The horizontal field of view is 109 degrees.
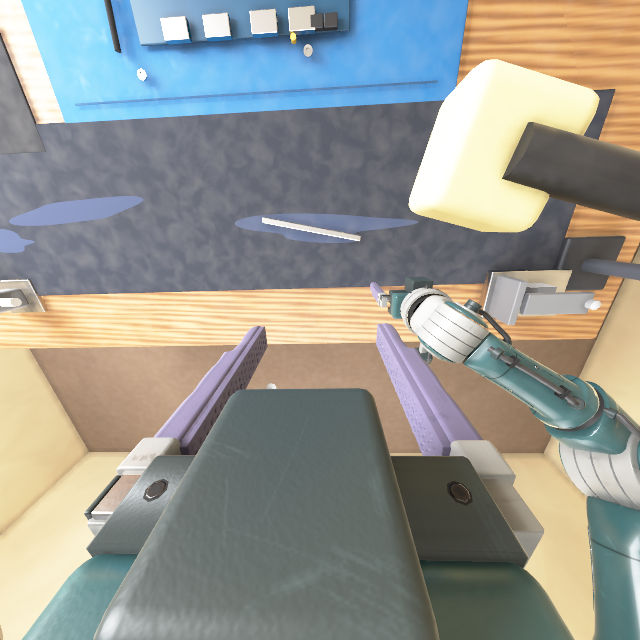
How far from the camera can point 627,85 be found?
20.23 inches

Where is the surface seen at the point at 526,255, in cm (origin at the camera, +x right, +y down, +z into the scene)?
(58.9, -18.4, 64.9)

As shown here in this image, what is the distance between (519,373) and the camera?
0.779 feet

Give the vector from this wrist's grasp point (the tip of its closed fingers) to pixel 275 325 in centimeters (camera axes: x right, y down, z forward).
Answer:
(-15.0, 0.7, 59.4)

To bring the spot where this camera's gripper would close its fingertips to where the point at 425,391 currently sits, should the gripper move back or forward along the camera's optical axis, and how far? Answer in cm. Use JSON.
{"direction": "back", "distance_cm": 7.5}

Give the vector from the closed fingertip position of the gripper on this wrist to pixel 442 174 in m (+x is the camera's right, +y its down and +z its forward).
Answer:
(0.087, -0.116, -0.005)

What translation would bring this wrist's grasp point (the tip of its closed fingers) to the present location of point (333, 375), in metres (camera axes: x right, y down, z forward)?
(0.099, 0.401, 1.520)

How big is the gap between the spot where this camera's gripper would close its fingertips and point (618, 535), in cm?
33.5

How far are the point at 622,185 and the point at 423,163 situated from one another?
127 mm

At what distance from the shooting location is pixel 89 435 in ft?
6.572

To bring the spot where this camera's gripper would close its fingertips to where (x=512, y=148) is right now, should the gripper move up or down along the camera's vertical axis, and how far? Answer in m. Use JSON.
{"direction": "up", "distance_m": 0.128}

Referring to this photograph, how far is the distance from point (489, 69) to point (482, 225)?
3.71 inches

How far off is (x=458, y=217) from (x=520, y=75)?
0.269ft

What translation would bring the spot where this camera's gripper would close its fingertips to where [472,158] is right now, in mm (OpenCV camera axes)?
(104, -123, -11)

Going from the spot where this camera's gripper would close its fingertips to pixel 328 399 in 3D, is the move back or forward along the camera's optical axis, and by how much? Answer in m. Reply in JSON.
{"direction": "back", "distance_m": 0.123}

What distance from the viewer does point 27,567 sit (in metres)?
1.363

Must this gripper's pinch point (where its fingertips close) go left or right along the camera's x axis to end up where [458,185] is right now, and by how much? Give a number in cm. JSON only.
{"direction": "right", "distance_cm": 9.9}

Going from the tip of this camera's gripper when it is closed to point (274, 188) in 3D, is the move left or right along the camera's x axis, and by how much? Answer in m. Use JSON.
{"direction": "left", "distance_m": 0.122}

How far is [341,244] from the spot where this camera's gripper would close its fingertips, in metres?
0.539

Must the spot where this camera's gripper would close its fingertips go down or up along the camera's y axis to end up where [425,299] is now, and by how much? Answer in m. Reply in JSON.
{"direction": "up", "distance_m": 0.039}
